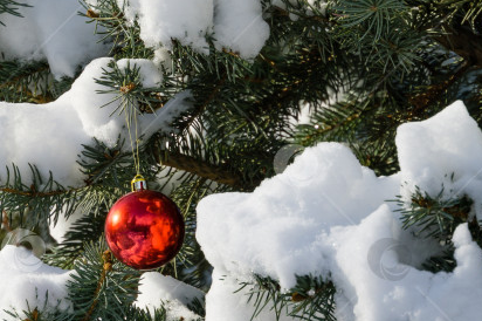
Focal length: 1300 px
Q: Jaw opening for the red christmas ball near (144, 230) in cm? Leave out the unit.
A: 5.9
Q: What is the distance between the camera and the red christmas ball near (144, 230) in cm? Leave out the unit.
A: 94.8
